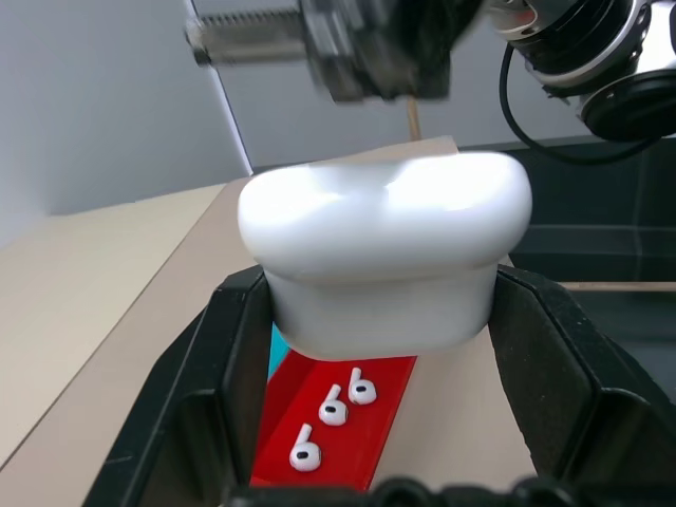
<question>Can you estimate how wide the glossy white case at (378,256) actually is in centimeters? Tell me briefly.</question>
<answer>The glossy white case at (378,256): about 4.5 centimetres.</answer>
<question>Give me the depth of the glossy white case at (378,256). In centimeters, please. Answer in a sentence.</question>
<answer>It's about 7.4 centimetres away.</answer>
